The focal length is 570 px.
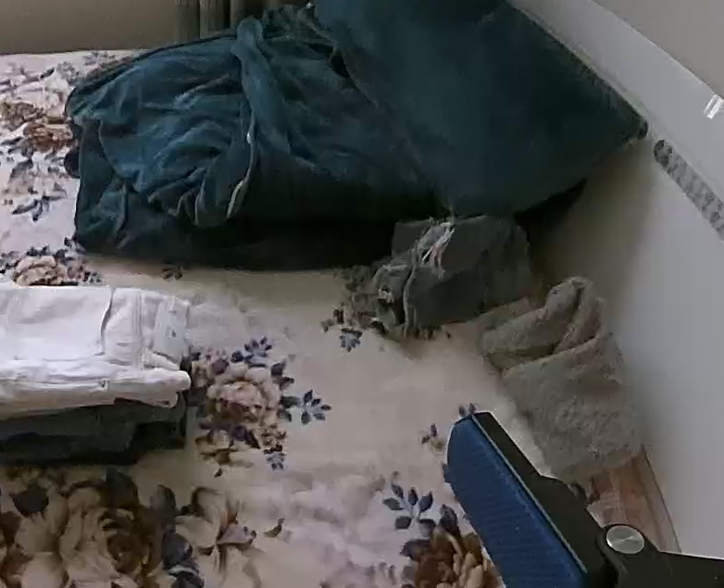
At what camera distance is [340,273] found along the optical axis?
1.021 metres

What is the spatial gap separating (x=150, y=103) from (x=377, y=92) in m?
0.482

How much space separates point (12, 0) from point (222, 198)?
1432mm

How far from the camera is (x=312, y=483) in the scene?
747 mm

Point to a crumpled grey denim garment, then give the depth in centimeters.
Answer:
(453,279), 99.4 centimeters

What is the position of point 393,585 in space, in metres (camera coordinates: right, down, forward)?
(0.060, 0.369, 0.673)

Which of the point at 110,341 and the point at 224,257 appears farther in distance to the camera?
the point at 224,257

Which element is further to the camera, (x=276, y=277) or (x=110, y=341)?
(x=276, y=277)

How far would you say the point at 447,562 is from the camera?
0.712 metres

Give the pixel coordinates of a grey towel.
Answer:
(564, 367)

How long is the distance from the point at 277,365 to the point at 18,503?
42.7 centimetres

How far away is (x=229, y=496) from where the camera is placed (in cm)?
70.4

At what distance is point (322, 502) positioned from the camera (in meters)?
0.731

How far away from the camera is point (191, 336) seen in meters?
0.857

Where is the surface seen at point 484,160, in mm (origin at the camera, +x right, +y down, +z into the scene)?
(231, -233, 1014)

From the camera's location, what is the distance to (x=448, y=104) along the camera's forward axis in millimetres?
1067

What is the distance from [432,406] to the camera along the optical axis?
87.9 centimetres

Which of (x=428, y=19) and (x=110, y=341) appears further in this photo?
(x=428, y=19)

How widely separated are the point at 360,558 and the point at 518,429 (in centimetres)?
33.6
